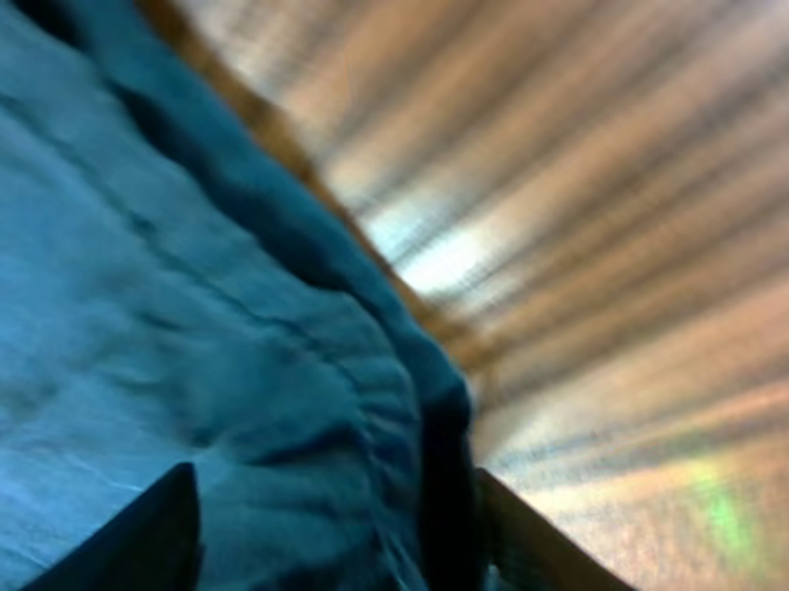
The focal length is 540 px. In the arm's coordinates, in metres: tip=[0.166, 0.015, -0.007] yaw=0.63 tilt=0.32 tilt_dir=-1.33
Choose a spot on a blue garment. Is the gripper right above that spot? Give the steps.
Blue garment: at (107, 312)
Spot straight below the gripper: (339, 472)
Error right in the picture ≈ -0.036 m
Error up in the picture ≈ 0.032 m
Picture right, in the arm's axes = (cos(yaw), sin(yaw)) = (cos(0.63), sin(0.63)) = (0.808, 0.589)
Picture up, in the arm's axes = (-sin(yaw), cos(yaw)) = (-0.589, 0.808)
Move = error right · picture right + error up · picture up = -0.036 · (0.808, 0.589) + 0.032 · (-0.589, 0.808) = (-0.048, 0.005) m
New position = tip + move = (0.166, 0.015) + (-0.048, 0.005) = (0.118, 0.020) m
Length of the move = √((-0.048)² + 0.005²) = 0.048 m
Lined up (within 0.02 m)? 0.048 ≥ 0.02, so no
